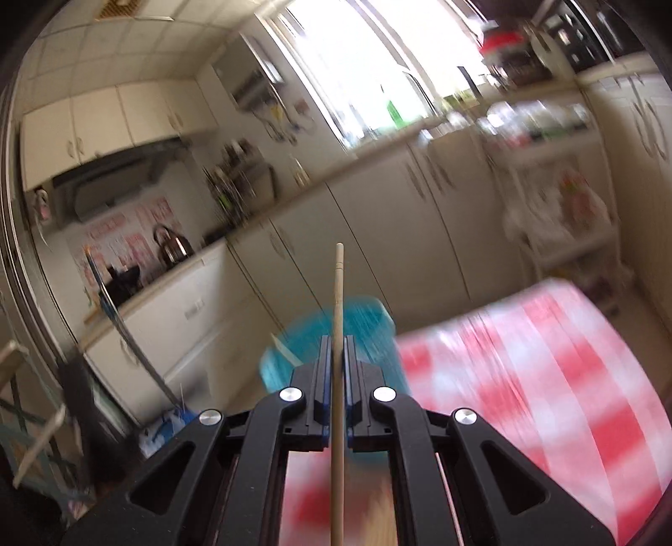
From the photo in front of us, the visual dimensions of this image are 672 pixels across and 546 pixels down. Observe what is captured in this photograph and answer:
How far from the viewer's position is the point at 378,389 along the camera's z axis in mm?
81

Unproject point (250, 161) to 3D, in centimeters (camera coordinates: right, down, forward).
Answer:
(-60.0, -82.8, 157.9)

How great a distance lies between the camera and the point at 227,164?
163.5cm

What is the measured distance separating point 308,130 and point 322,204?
2.399 feet

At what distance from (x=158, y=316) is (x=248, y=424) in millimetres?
1247

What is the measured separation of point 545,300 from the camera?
302 millimetres

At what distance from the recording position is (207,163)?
69.21 inches

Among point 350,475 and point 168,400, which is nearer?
point 350,475

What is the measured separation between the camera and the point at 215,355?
1.20m

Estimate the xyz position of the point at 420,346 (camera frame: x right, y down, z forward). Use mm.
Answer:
(134, 105, 397)

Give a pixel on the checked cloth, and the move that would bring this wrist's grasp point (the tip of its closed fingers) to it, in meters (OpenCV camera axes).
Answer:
(546, 378), offset (0.240, 0.076, 0.080)

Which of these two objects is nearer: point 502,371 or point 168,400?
point 502,371

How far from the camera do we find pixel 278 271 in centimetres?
137.1

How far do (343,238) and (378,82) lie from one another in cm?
102.2

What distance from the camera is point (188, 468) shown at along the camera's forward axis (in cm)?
4.4

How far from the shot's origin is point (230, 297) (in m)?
1.37

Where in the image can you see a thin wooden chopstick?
(338,290)

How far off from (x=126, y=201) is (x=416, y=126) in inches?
73.90

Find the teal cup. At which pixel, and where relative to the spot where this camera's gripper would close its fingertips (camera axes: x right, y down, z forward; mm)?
(370,319), offset (31, 1, 121)

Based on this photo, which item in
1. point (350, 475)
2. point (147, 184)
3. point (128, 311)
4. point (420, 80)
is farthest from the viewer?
point (147, 184)
